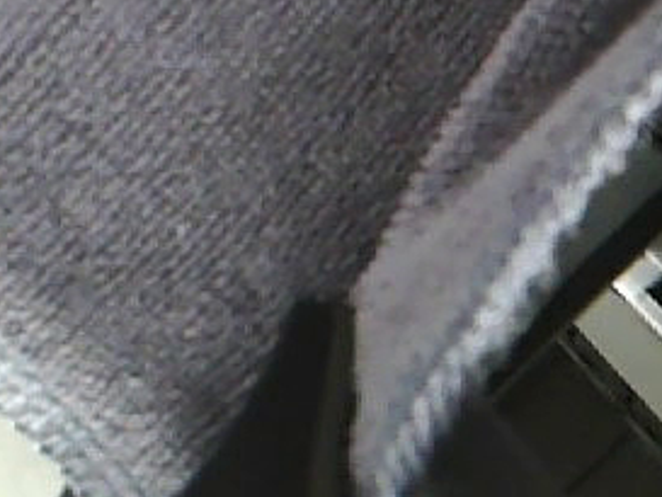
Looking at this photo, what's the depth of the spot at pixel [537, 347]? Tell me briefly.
It's about 0.36 metres away.
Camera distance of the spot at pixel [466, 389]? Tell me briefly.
0.10 metres.
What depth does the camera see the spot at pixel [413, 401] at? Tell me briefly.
Somewhere near 0.10 metres.
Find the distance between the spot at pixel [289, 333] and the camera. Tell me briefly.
The depth is 0.11 metres.
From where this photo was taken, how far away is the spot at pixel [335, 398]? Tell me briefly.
It's roughly 0.10 metres from the lens.
